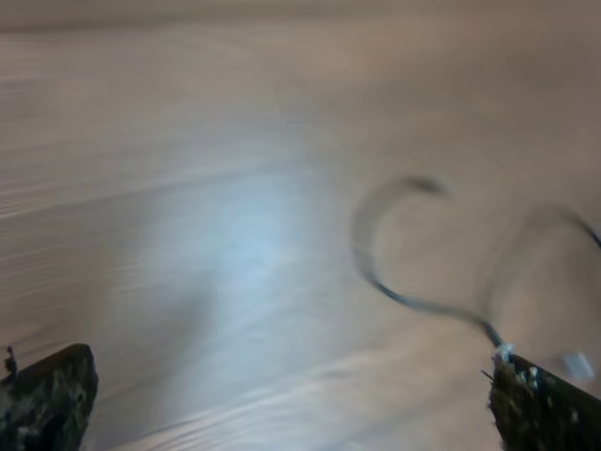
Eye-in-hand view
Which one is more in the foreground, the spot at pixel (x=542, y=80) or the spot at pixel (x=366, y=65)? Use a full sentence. Of the two, the spot at pixel (x=542, y=80) and the spot at pixel (x=366, y=65), the one nearest the camera is the spot at pixel (x=366, y=65).
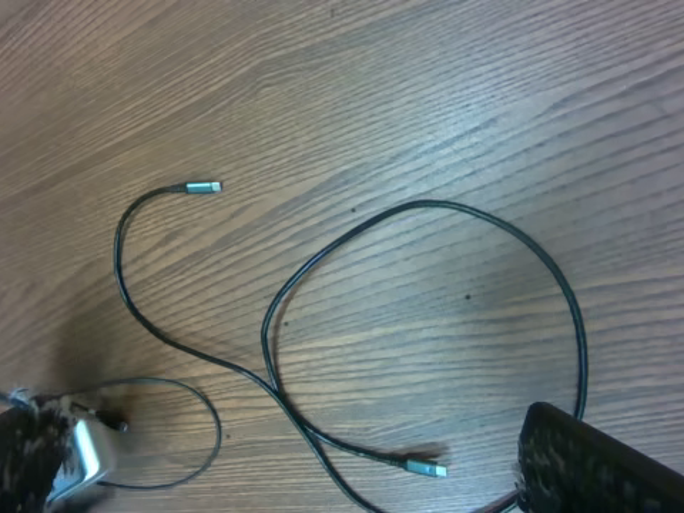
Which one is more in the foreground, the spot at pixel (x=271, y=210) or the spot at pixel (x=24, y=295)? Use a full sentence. Of the two, the spot at pixel (x=271, y=210) and the spot at pixel (x=24, y=295), the one nearest the camera is the spot at pixel (x=271, y=210).
